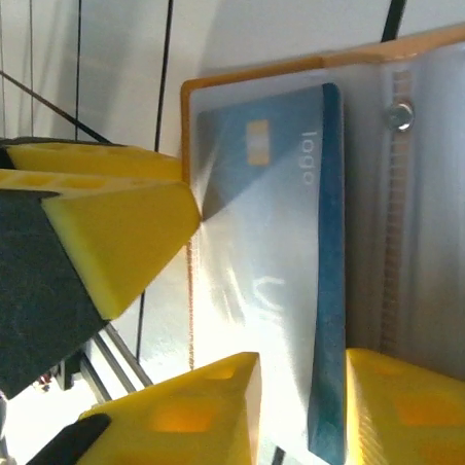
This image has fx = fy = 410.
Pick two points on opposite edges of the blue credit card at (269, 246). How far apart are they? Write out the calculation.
Actual span: about 9.6 cm
Opposite edges: (269, 98), (269, 437)
Span in the image = 437 - 98 = 339 px
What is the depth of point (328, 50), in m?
0.100
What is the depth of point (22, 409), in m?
0.454
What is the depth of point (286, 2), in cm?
10.8
